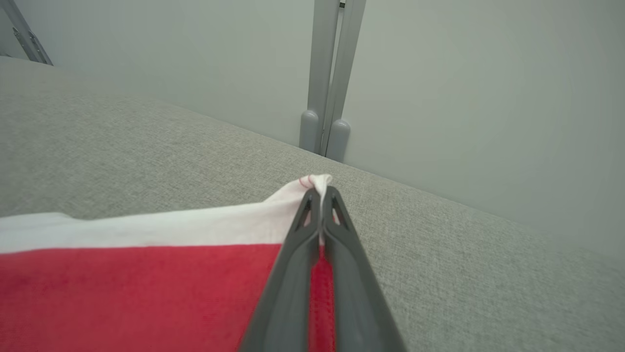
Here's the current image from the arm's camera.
What's the camera depth reading for pixel (158,203)?
166 mm
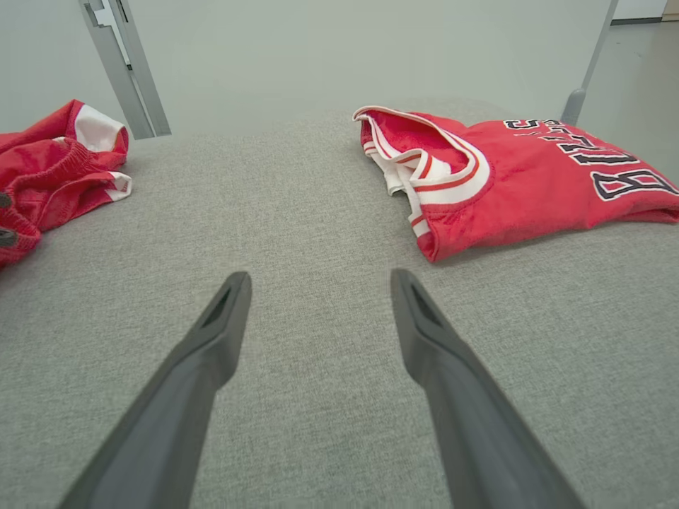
What's the camera depth reading for pixel (299,240)?
245 mm
